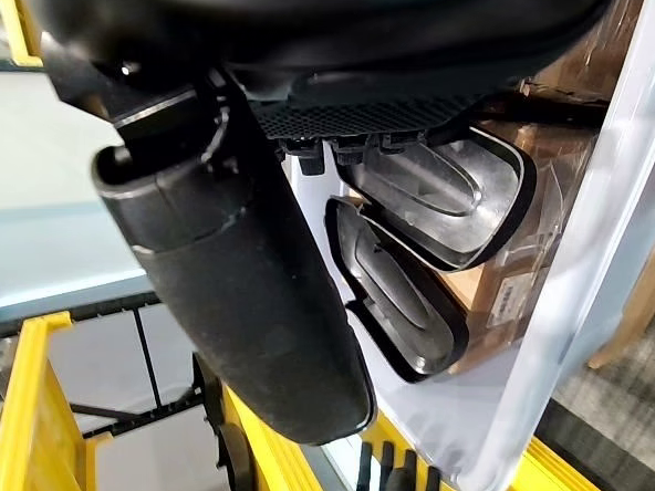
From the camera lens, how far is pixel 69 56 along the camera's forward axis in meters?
0.05

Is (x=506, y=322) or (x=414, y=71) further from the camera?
(x=506, y=322)

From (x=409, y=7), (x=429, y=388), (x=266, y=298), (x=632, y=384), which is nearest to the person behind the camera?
(x=409, y=7)

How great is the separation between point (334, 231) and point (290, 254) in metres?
0.47

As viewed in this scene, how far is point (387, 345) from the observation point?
0.45 meters

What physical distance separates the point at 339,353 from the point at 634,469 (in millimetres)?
859

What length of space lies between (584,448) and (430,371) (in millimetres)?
552

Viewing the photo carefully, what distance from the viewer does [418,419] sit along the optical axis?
394mm

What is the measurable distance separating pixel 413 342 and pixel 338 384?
1.147ft

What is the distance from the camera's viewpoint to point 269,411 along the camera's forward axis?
8.8 centimetres

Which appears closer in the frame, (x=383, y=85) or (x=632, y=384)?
(x=383, y=85)

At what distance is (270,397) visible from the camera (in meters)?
0.08

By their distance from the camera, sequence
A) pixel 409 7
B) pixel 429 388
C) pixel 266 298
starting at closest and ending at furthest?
pixel 409 7, pixel 266 298, pixel 429 388

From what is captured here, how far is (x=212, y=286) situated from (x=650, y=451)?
869mm

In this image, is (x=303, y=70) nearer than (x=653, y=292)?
Yes

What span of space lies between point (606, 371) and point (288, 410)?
78.8cm

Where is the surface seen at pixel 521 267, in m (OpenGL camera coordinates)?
(0.227, -0.026, -0.401)

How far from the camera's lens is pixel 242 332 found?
0.233 ft

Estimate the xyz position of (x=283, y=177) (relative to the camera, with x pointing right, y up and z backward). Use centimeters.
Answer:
(-0.9, 1.4, -6.9)

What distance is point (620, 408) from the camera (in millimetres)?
625

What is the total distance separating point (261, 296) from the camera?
6.8 centimetres

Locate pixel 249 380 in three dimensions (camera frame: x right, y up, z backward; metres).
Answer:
(-0.019, -0.033, -0.080)

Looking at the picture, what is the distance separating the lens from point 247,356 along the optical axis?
0.07 meters
